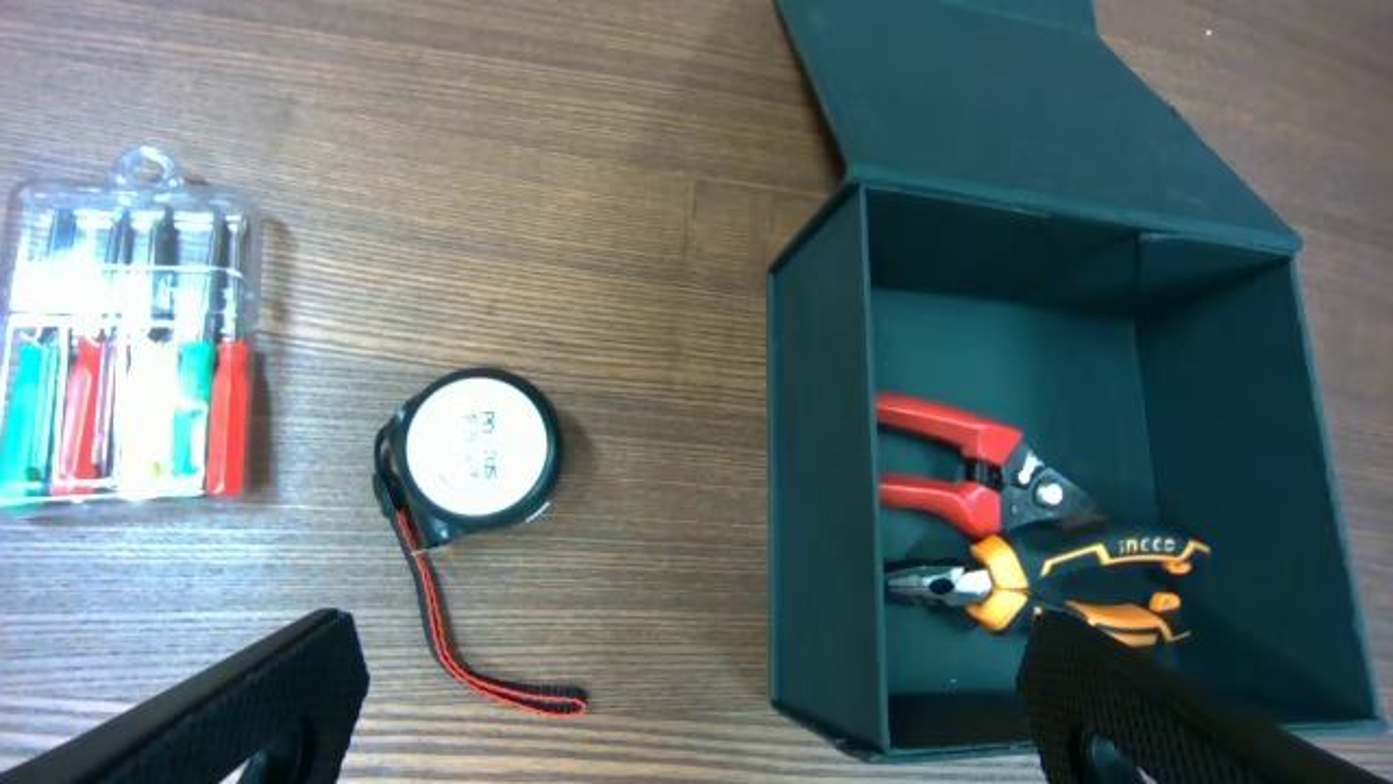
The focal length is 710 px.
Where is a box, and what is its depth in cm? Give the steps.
Location: (1032, 275)
Edges: (769, 380), (1313, 376)
Size in the image = √((1313 - 769)² + (380 - 376)²) = 544 px
Real size ≈ 21.1 cm
Depth = focal length × real size / size in the image = 710 × 21.1 / 544 = 27.5 cm
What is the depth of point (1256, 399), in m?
0.289
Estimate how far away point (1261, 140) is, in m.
0.413
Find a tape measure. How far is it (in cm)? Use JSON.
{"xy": [466, 454], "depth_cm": 22.7}
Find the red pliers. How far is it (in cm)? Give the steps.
Location: (1013, 493)
Edges: (964, 531), (999, 424)
Size in the image = √((999 - 964)² + (531 - 424)²) = 113 px
Real size ≈ 4.8 cm
Depth = focal length × real size / size in the image = 710 × 4.8 / 113 = 30.2 cm
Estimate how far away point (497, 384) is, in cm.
23.2
